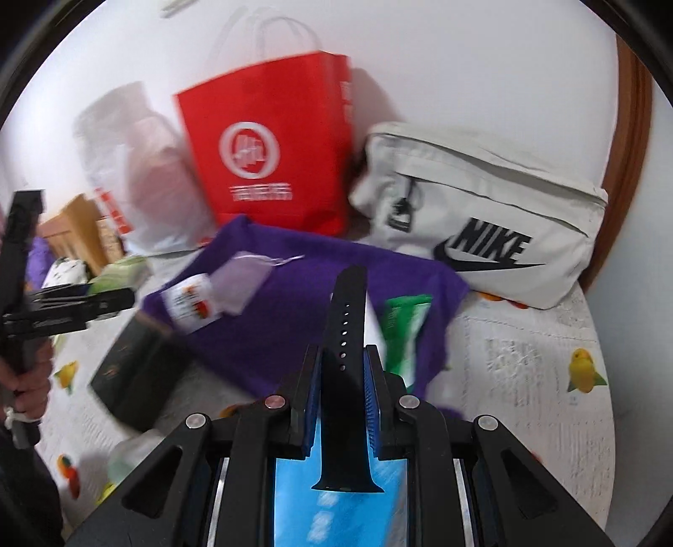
Estimate the true distance between the spot at x=473, y=280 and the spot at x=225, y=81.
Options: 40 centimeters | 21 centimeters | 78 centimeters | 11 centimeters
40 centimeters

Measure the spot at x=398, y=198 to the spot at x=562, y=251, straight line.
Options: 15 centimeters | 22 centimeters | 10 centimeters | 32 centimeters
22 centimeters

Measure the spot at x=251, y=214 to the spot at x=129, y=330, straight line.
Options: 12 centimeters | 25 centimeters
25 centimeters

